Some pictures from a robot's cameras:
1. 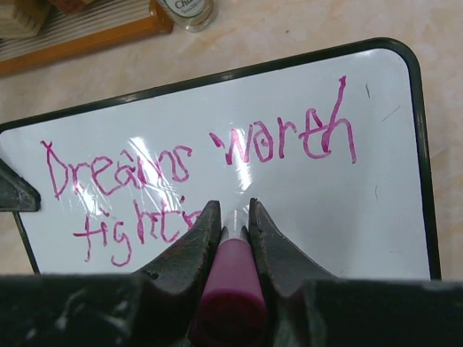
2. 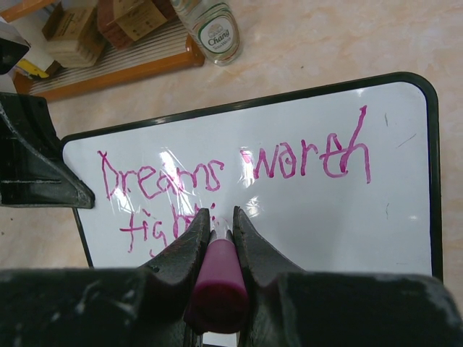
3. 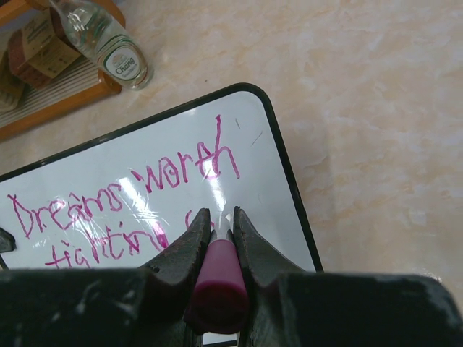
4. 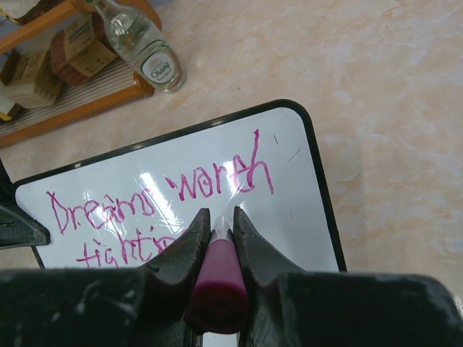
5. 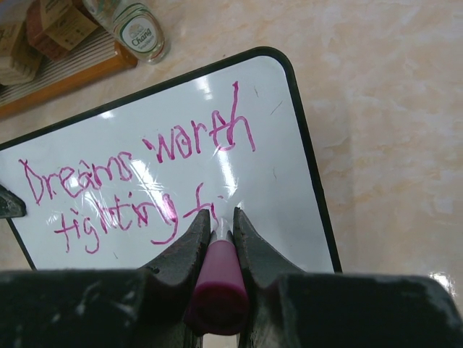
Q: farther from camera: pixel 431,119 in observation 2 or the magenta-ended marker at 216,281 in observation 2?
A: pixel 431,119 in observation 2
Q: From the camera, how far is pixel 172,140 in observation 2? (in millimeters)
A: 221
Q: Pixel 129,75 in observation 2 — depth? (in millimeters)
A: 492
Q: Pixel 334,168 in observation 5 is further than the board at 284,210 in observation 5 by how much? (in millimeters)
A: 74
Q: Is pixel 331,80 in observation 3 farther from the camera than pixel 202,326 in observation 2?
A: Yes
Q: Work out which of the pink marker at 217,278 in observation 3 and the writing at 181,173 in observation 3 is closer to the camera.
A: pink marker
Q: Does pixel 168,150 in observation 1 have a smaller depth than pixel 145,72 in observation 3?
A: Yes
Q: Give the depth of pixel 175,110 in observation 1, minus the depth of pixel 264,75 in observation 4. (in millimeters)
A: -179
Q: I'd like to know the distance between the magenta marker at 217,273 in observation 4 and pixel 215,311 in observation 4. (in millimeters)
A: 10
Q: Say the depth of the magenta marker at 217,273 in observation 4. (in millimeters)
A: 77
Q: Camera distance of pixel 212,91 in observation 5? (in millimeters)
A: 195
